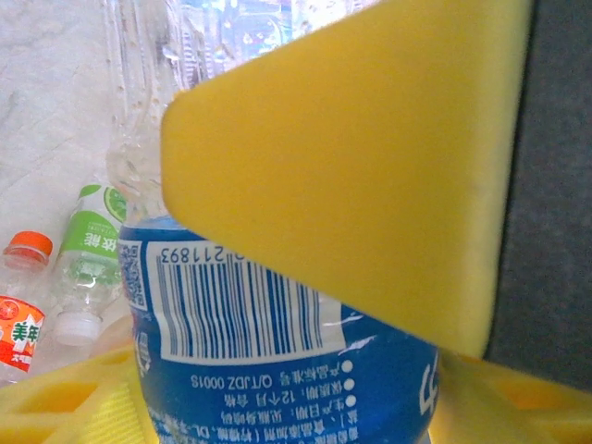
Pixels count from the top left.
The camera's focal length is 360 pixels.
Q1. Which is nearer to us in this shot, the green-labelled bottle at x=88, y=268 or the spot at pixel x=423, y=281?
A1. The spot at pixel x=423, y=281

Q2. Give me the depth of the spot at pixel x=83, y=181. Give it in inches.
A2. 15.4 inches

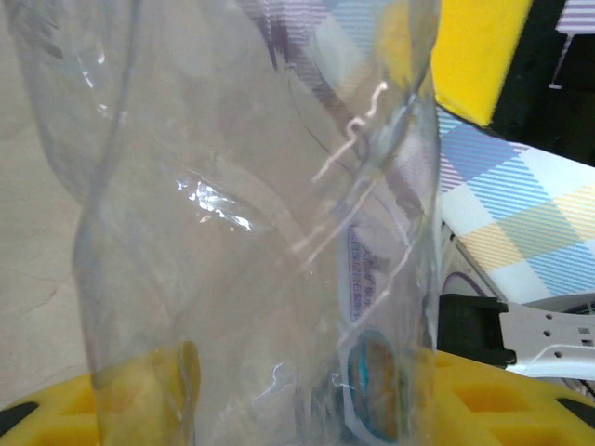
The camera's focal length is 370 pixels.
Q3. Which is nearer to us in this shot, the spot at pixel x=499, y=338 or the spot at pixel x=522, y=210?
A3. The spot at pixel x=499, y=338

Q4. Give me the depth of the spot at pixel x=480, y=159. Give it in inches.
A4. 22.6 inches

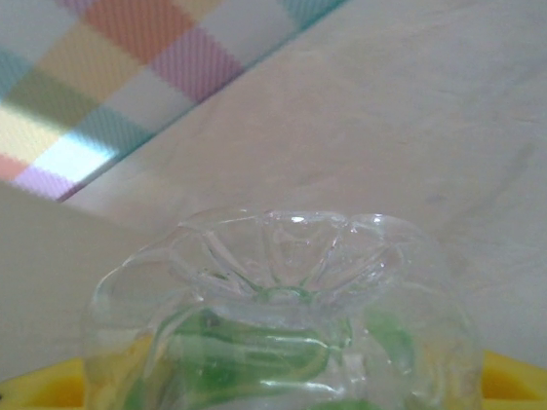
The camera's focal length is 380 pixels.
Q5. Which is nearer to us in this shot, the spot at pixel x=431, y=22 or the spot at pixel x=260, y=3?
A5. The spot at pixel x=431, y=22

Q6. Give me the depth of the spot at pixel x=446, y=219. Give it in inches.
A6. 11.6 inches

